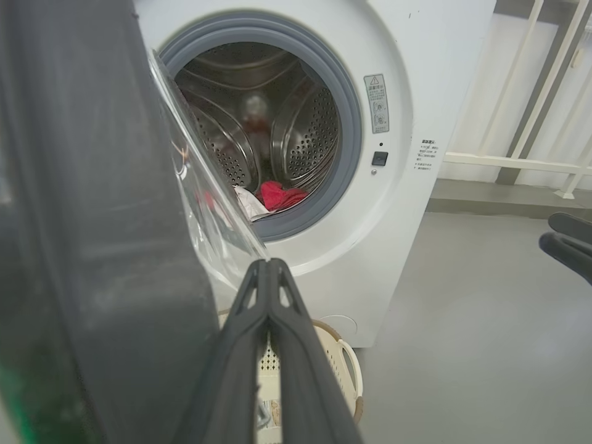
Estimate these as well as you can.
* **farther one between pixel (463, 221) and pixel (286, 209):** Pixel (463, 221)
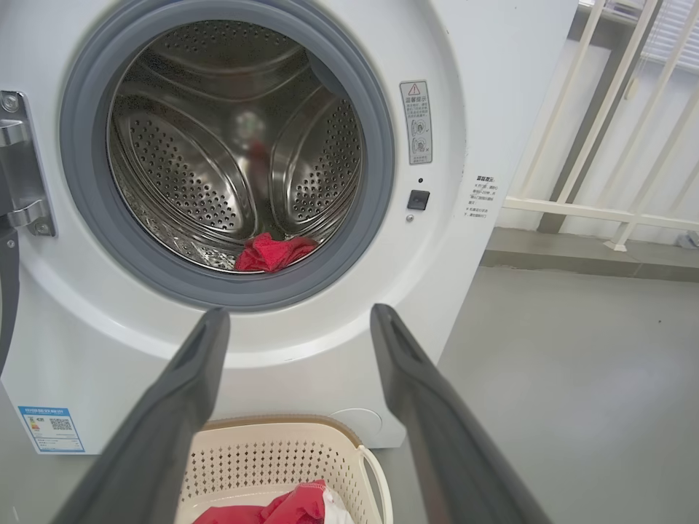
* **farther one between pixel (640, 236) and pixel (322, 301):** Pixel (640, 236)
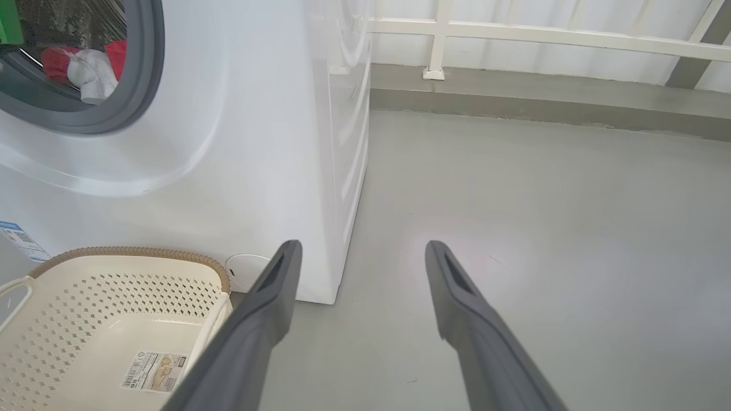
* **farther one between pixel (635, 194) and pixel (267, 188):** Pixel (635, 194)
